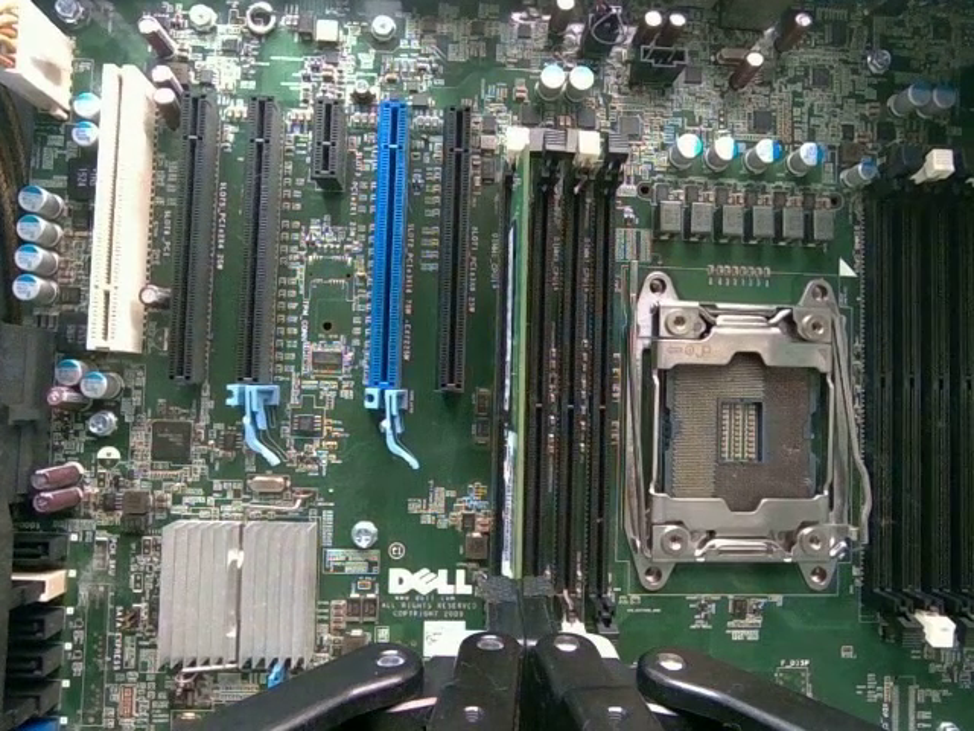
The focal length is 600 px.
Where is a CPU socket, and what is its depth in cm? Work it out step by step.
Pixel: (741, 422)
Opposite edges: (741, 305), (741, 562)
Apparent size = 562 − 305 = 257 px
True size ≈ 8.4 cm
Distance = focal length × true size / apparent size = 600 × 8.4 / 257 = 19.6 cm
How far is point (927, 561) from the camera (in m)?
0.20
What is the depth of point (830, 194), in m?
0.20
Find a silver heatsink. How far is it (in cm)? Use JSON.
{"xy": [238, 593], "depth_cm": 17.9}
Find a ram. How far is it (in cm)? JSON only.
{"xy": [519, 383], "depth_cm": 17.7}
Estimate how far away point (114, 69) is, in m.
0.18
